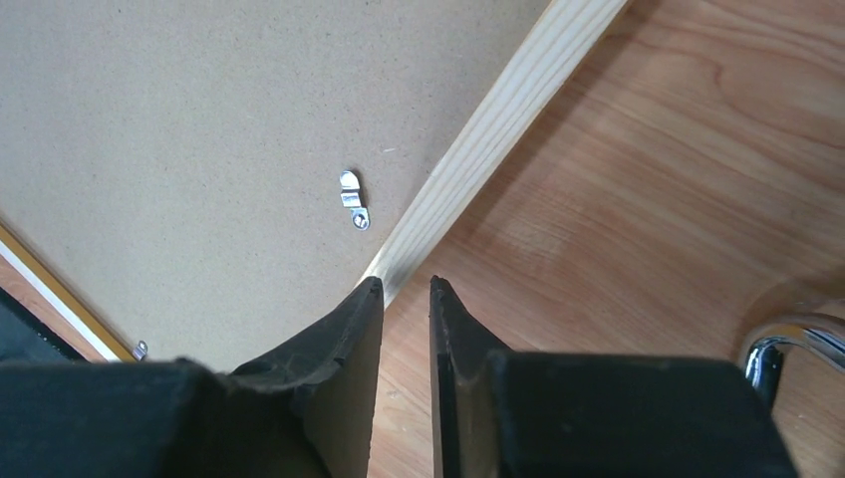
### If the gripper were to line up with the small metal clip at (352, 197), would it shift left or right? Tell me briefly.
Left, as far as I can tell.

